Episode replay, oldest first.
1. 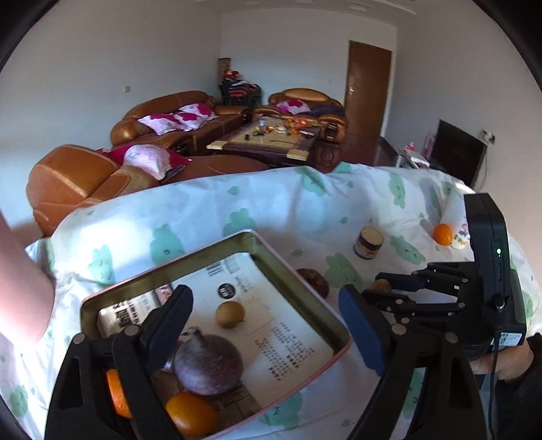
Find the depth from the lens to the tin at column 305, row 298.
7.0 in

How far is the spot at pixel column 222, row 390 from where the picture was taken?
4.4 in

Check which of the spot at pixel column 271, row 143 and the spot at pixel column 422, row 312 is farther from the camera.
The spot at pixel column 271, row 143

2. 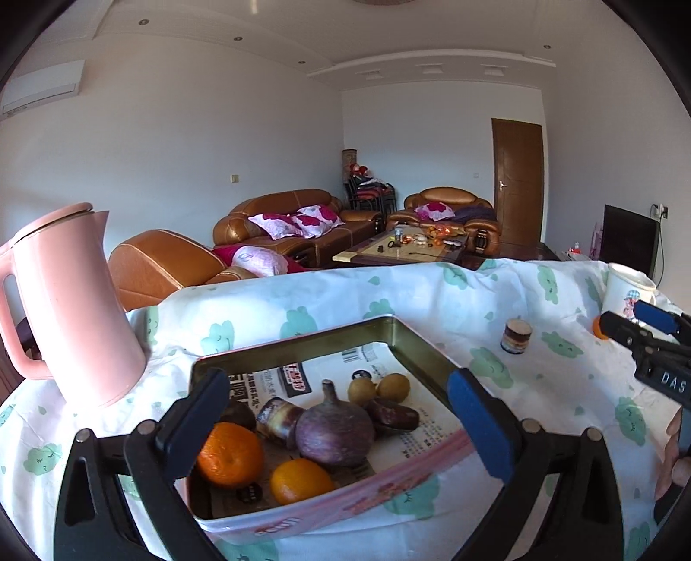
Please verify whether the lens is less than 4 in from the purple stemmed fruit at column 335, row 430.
Nope

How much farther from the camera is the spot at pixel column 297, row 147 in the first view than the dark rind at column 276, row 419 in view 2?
52.8 in

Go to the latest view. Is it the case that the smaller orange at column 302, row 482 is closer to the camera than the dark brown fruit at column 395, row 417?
Yep

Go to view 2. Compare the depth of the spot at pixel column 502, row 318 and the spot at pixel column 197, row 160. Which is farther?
The spot at pixel column 197, row 160

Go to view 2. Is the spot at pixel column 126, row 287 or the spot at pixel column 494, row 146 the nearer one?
The spot at pixel column 126, row 287

